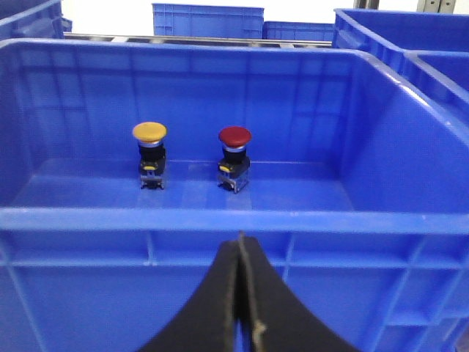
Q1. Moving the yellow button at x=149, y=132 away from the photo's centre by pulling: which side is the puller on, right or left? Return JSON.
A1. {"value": "left"}

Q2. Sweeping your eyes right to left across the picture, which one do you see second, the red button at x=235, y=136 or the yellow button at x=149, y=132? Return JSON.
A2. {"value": "the yellow button"}

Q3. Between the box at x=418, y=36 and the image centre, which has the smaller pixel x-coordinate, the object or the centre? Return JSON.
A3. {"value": "the centre"}

